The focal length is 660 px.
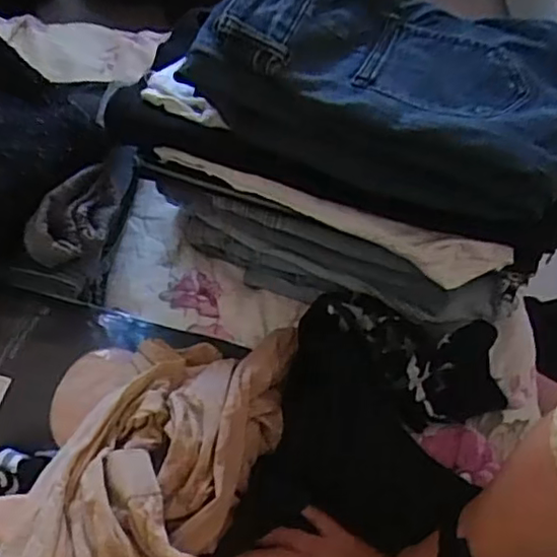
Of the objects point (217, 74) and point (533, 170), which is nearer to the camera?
point (533, 170)

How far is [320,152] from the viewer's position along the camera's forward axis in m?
0.509

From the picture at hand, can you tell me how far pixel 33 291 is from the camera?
60.8 centimetres

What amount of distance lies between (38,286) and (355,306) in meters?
0.294

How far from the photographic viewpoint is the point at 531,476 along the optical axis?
15.66 inches

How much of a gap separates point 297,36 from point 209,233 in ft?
0.723

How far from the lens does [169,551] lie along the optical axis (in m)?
0.423

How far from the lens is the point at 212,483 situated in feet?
1.519

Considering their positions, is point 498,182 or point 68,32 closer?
point 498,182

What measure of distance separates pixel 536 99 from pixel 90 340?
415 millimetres

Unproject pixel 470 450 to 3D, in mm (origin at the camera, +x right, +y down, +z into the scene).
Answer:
(163, 147, 558)

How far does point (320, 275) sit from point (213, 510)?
0.252 metres

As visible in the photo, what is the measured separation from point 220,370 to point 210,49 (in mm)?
253

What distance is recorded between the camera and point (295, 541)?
0.501m

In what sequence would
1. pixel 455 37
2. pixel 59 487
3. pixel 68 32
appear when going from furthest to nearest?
pixel 68 32 > pixel 455 37 > pixel 59 487

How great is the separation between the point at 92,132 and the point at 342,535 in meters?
0.418

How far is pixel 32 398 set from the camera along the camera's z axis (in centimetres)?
54.0

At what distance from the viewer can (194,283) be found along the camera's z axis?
0.638 metres

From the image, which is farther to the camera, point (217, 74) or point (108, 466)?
point (217, 74)

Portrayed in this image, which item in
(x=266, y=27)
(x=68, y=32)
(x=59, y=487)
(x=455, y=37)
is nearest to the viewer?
(x=59, y=487)

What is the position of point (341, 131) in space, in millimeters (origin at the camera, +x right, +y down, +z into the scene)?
(47, -111, 495)

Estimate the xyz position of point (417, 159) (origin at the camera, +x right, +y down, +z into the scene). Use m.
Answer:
(0.101, -0.086, 0.478)

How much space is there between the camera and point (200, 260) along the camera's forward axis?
67.0 cm
